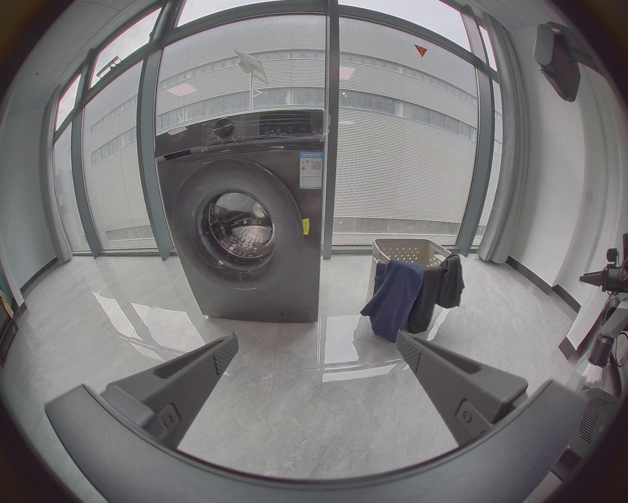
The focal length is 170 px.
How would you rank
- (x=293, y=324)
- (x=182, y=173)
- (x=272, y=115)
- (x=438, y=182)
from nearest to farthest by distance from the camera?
(x=272, y=115) → (x=182, y=173) → (x=293, y=324) → (x=438, y=182)

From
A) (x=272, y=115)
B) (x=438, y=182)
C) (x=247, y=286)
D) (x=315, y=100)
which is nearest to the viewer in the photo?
(x=272, y=115)

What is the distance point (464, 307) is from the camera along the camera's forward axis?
80.2cm

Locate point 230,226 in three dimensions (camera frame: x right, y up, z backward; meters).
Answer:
(-0.299, 0.090, -0.569)

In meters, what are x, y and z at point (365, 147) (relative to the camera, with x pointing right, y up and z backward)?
(0.383, 0.773, -1.114)

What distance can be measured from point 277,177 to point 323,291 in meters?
0.711

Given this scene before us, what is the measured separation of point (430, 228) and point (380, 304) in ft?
4.121

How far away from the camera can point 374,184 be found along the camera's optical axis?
4.086ft

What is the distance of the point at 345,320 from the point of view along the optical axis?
78.6 centimetres

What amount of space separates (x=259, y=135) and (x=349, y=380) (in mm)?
852

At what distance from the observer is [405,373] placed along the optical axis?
0.522 meters

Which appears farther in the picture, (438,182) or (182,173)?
(438,182)

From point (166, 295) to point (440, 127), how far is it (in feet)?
7.934

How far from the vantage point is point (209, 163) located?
0.440 metres

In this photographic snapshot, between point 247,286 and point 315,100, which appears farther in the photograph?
point 315,100

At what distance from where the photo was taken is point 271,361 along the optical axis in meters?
0.590

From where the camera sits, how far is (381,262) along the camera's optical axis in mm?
674

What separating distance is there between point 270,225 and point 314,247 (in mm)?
167

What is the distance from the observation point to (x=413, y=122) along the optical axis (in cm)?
101.4

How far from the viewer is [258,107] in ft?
3.032

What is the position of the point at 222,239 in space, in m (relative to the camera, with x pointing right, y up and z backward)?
(-0.343, 0.044, -0.596)

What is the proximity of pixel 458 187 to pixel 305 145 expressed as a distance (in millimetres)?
1656

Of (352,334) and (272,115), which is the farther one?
(352,334)
